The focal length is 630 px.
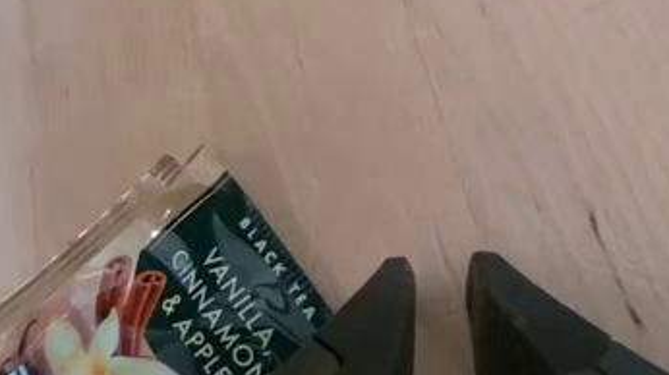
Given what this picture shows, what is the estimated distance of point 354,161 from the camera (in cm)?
10.8

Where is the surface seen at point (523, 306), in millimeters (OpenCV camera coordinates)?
(26, 16, 84)

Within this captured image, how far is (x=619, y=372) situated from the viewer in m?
0.066

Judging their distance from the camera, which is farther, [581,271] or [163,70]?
[163,70]

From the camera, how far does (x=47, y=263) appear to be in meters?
0.124

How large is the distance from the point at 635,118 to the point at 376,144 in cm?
4.1

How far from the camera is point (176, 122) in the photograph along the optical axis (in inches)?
4.84

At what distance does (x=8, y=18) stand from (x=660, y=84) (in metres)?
0.135

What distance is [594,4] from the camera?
0.322 feet

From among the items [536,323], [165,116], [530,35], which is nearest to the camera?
[536,323]

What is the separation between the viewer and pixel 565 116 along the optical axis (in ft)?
0.314

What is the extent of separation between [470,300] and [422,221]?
15mm

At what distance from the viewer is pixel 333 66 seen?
0.373 feet

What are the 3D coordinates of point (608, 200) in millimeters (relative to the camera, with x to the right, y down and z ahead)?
(41, 2, 90)

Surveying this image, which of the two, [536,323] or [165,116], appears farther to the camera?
[165,116]

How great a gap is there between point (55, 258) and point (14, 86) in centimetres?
4.2

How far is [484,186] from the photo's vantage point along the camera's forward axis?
0.098 metres

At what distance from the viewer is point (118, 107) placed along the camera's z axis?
129mm

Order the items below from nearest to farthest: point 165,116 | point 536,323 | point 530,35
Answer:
point 536,323
point 530,35
point 165,116

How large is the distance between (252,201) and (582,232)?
0.055 m

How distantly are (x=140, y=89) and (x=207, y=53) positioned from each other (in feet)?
0.052

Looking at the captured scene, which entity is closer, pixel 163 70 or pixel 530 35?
pixel 530 35

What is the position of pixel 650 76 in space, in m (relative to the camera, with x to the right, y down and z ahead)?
(0.048, -0.017, 0.092)
